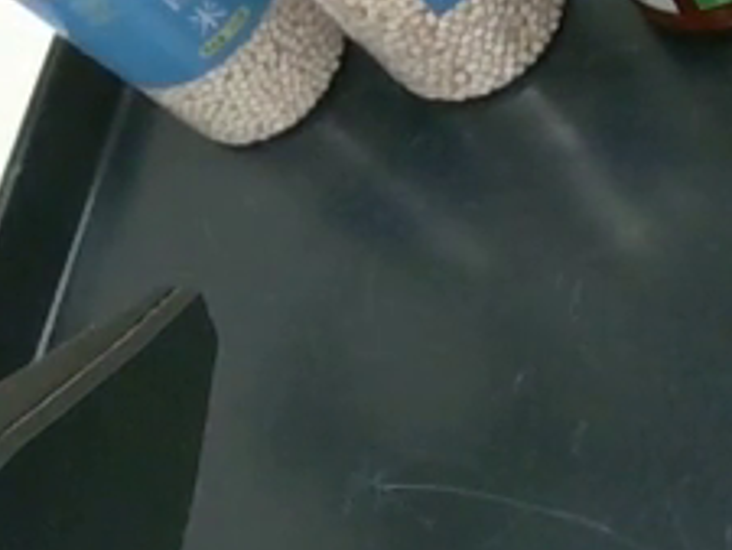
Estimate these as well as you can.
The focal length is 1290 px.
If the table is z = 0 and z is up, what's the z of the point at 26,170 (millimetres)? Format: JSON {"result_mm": 21}
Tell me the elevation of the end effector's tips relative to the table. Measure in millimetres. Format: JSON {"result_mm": 155}
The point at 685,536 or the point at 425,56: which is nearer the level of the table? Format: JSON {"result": "point at 685,536"}
